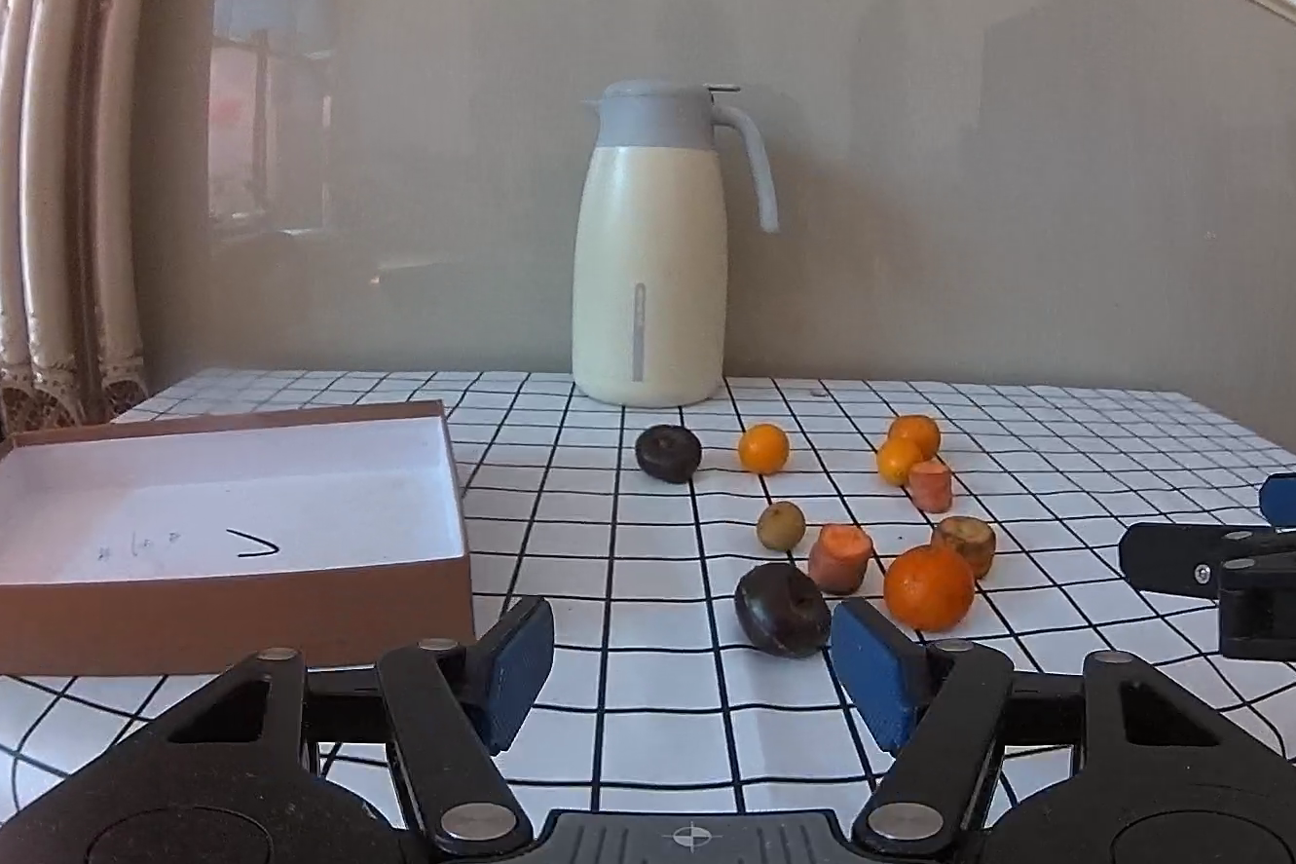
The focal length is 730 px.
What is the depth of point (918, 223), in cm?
69.9
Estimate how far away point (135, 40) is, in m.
0.523
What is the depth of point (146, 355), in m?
0.681
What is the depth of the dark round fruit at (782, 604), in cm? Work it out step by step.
True span ≈ 4.0 cm
Edge pixels: (782, 563), (782, 657)
Span in pixels = 657 - 563 = 94 px
Distance from the camera = focal length × true span / span in pixels = 730 × 4.0 / 94 = 31.1 cm
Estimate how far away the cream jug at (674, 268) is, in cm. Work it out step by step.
True span ≈ 26.7 cm
Edge pixels: (664, 407), (688, 85)
Span in pixels = √((688 - 664)² + (407 - 85)²) = 323 px
Distance from the camera = focal length × true span / span in pixels = 730 × 26.7 / 323 = 60.3 cm
